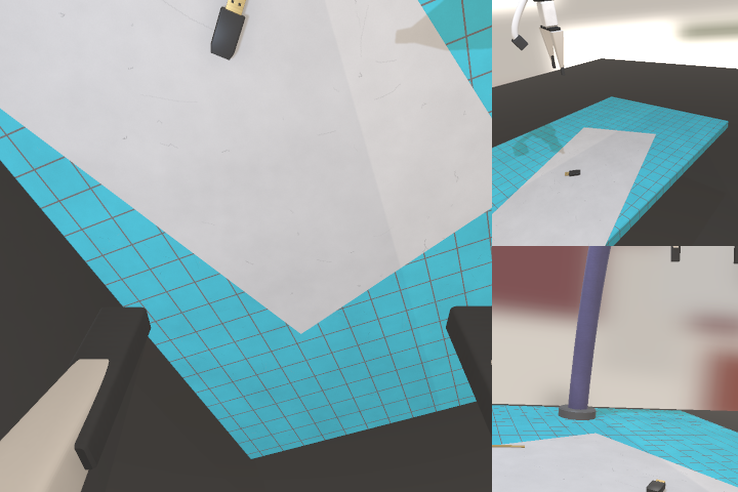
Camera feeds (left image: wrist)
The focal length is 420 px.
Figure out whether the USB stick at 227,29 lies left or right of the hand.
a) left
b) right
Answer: a
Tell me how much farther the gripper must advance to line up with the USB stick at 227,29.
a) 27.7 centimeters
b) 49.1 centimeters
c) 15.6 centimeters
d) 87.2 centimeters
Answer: a
